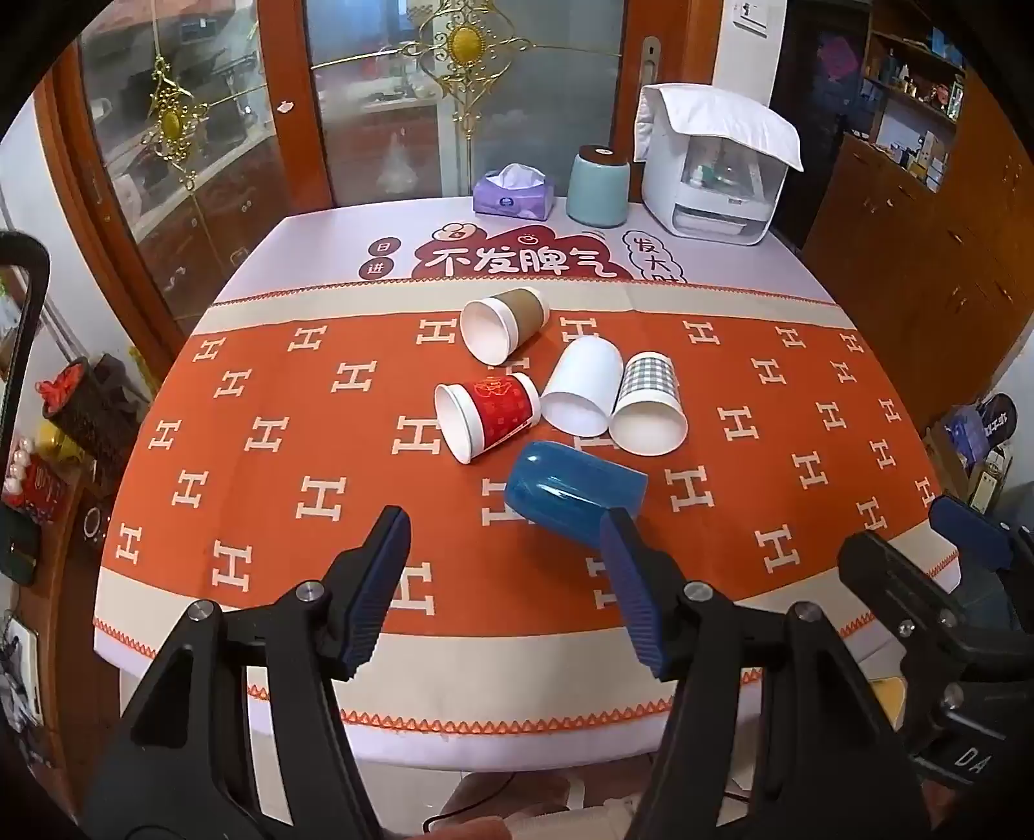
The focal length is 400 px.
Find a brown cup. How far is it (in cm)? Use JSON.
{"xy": [505, 322], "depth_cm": 39.4}
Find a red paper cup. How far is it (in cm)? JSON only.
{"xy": [488, 414], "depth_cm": 33.3}
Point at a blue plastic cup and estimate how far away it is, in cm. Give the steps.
Location: (572, 493)
Edges: (559, 534), (588, 454)
Size in pixels = √((588 − 559)² + (534 − 454)²) = 85 px
Actual size ≈ 6.7 cm
Distance = focal length × actual size / size in pixels = 400 × 6.7 / 85 = 31.5 cm
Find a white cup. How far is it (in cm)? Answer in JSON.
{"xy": [582, 385], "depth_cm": 35.5}
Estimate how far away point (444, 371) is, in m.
0.44
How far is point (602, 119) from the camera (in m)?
0.65
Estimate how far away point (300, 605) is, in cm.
7.0
